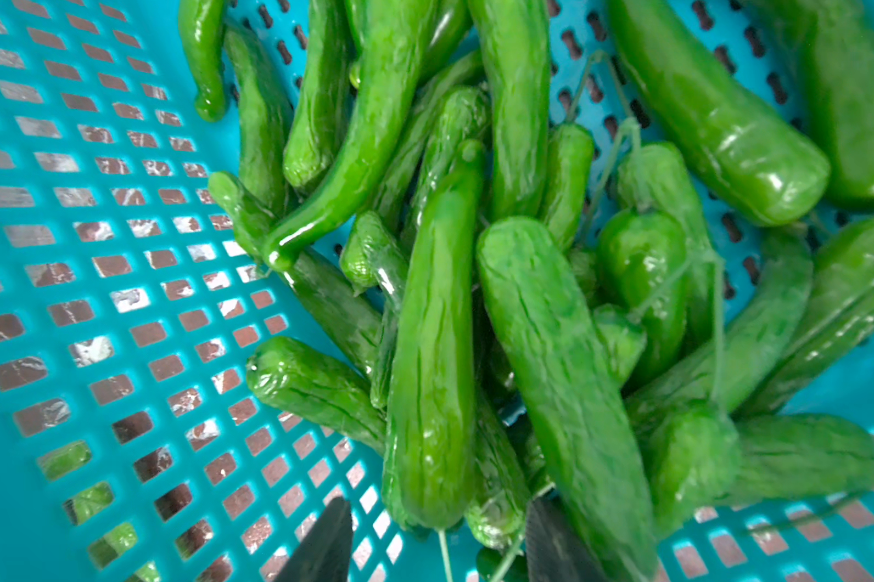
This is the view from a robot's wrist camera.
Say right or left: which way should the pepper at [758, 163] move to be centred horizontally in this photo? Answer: left
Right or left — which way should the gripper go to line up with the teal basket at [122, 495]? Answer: left
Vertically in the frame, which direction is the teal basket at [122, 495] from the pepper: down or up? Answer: down
